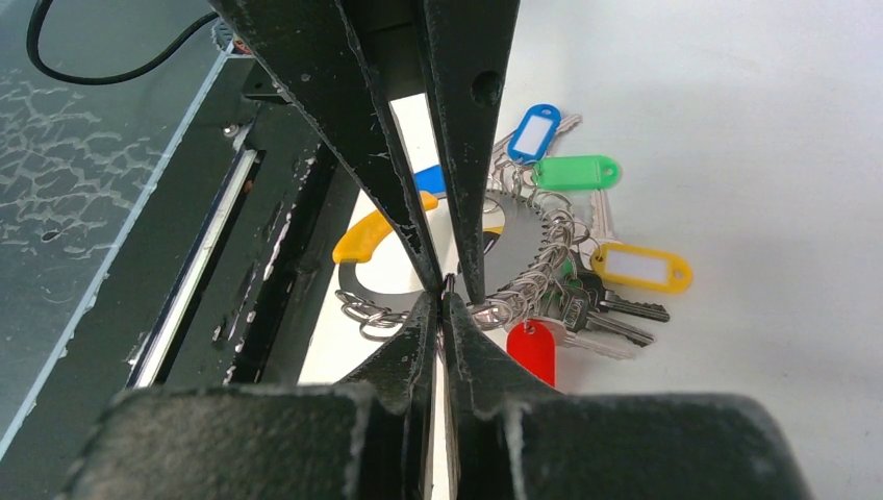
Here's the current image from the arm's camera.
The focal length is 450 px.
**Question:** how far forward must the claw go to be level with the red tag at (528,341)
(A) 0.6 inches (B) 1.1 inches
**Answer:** A

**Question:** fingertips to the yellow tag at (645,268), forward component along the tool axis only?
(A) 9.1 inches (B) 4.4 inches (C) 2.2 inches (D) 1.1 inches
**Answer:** C

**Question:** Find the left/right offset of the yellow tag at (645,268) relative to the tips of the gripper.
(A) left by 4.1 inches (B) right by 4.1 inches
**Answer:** B

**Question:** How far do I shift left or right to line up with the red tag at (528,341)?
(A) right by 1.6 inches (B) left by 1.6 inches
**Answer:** A

